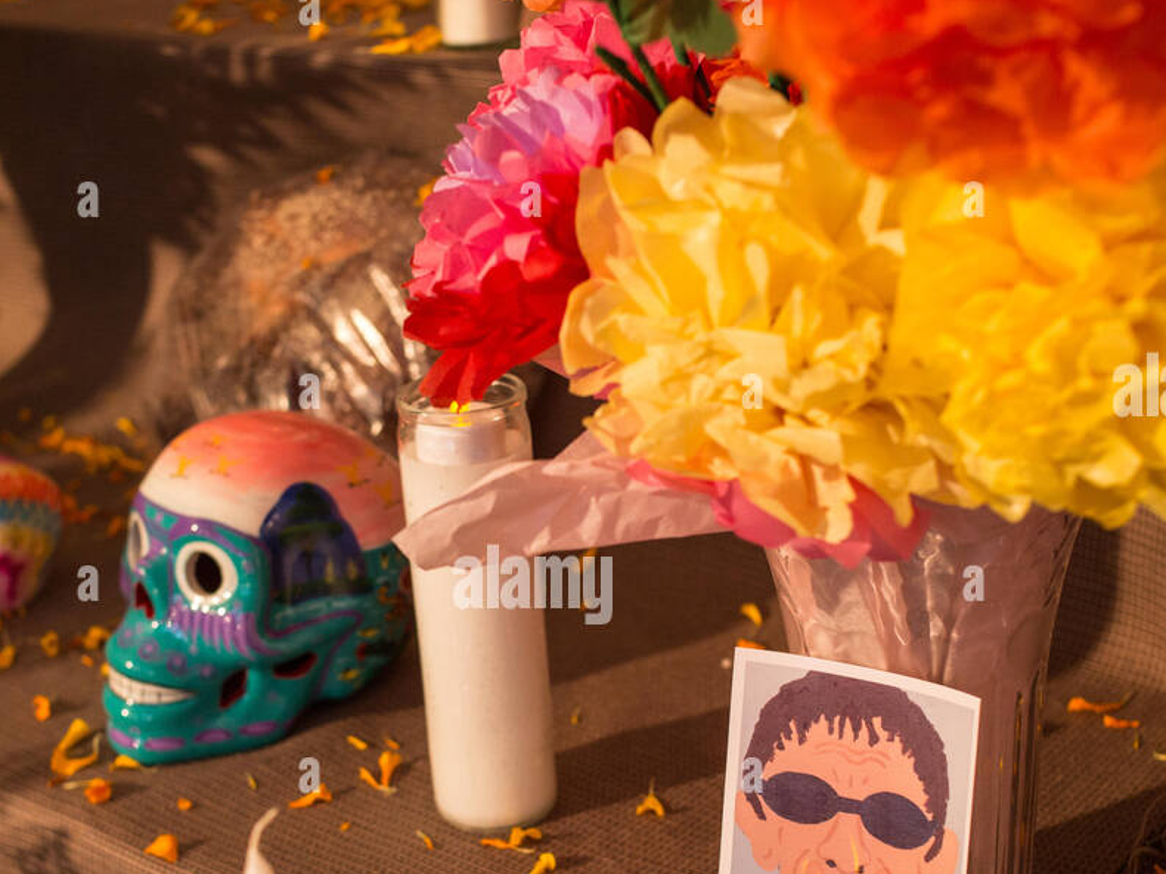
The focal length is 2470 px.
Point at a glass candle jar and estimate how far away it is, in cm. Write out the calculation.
Pixel: (475, 632)
Opposite edges: (453, 409), (499, 828)
Apparent size = sqrt((499 - 453)^2 + (828 - 409)^2) = 422 px
Physical size ≈ 20.7 cm
Depth = focal length * physical size / apparent size = 2470 * 20.7 / 422 = 121.2 cm
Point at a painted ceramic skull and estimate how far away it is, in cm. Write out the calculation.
Pixel: (251, 585)
Opposite edges: (151, 761), (343, 431)
Apparent size = sqrt((343 - 151)^2 + (761 - 431)^2) = 382 px
Physical size ≈ 20.4 cm
Depth = focal length * physical size / apparent size = 2470 * 20.4 / 382 = 131.9 cm
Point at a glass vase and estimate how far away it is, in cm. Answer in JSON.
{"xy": [955, 645], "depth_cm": 99.8}
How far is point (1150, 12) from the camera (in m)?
0.767
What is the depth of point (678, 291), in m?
0.854
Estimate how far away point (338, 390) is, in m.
1.562
